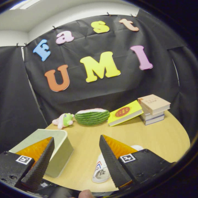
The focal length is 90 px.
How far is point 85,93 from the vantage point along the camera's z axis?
928mm

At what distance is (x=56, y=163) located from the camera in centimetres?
24.9

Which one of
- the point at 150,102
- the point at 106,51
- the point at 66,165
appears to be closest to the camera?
the point at 66,165

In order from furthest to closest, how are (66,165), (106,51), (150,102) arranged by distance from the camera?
(106,51), (150,102), (66,165)

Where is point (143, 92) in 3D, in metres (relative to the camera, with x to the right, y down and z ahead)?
(0.495, -0.081, 0.870)

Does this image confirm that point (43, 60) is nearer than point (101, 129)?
No

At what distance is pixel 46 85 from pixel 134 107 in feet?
3.280

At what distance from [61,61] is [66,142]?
0.932 meters

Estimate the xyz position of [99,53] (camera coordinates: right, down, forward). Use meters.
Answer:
(0.040, -0.541, 0.817)

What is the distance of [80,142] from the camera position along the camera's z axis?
505mm

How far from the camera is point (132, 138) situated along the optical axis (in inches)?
18.46

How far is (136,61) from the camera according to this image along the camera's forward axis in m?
0.789

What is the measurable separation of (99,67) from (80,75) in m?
0.223

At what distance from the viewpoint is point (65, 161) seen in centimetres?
31.8

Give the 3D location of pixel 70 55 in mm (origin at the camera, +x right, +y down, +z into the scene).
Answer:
(-279, -567, 840)

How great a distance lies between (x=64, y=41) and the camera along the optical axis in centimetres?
78.2

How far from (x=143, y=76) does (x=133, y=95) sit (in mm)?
248

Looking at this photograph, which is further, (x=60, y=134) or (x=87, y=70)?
(x=87, y=70)

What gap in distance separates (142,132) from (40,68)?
1.325m

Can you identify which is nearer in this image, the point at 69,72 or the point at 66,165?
the point at 66,165

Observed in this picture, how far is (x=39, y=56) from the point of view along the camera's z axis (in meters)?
0.855

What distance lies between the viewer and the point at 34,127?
0.903 meters

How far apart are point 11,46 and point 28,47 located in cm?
30.5
